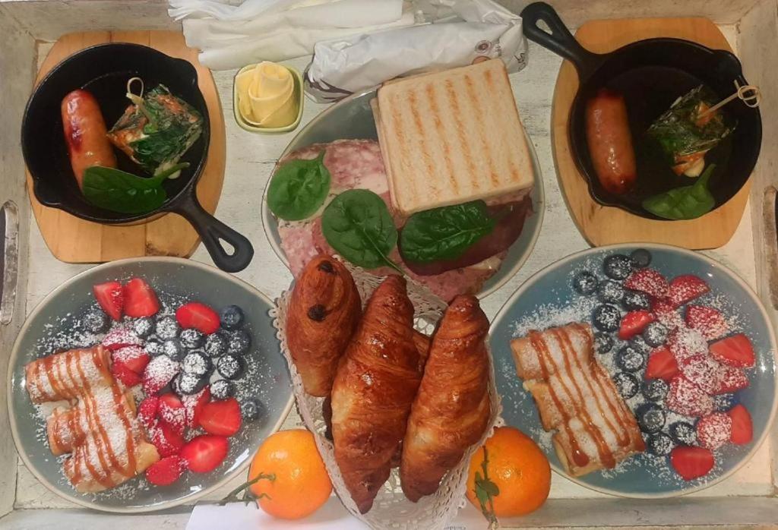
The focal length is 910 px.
Edge to edge, how wide is the blue plate at pixel (168, 285)? Tell me briefly. About 198 mm, judging by the image.
Tell which is farther away: the blue plate at pixel (168, 285) or the croissant at pixel (376, 392). Tell me briefly. My answer is the blue plate.
Is the cast iron skillet at pixel (114, 103) more than 200 mm wide, edge to edge? Write 1 for yes and 0 for no. 0
What's the end-to-end length of the croissant at pixel (376, 392)? Tell me briefly. Somewhere around 161 mm.
the depth at the cast iron skillet at pixel (114, 103)? Tell me briefly. Looks like 741 mm.
